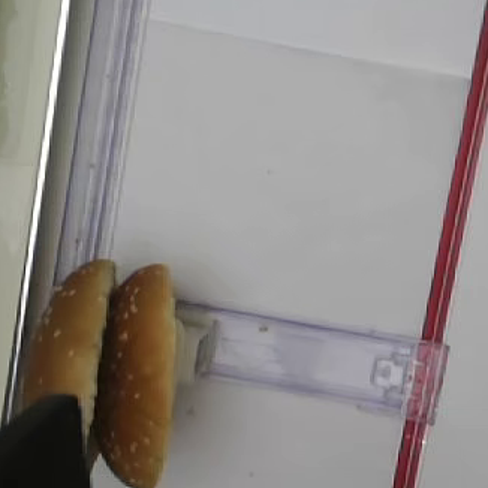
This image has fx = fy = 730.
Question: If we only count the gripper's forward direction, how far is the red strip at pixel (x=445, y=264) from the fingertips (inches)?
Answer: 8.7 inches more.

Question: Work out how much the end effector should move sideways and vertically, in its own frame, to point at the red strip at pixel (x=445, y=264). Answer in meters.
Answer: Shift 0.066 meters right and 0.059 meters down.

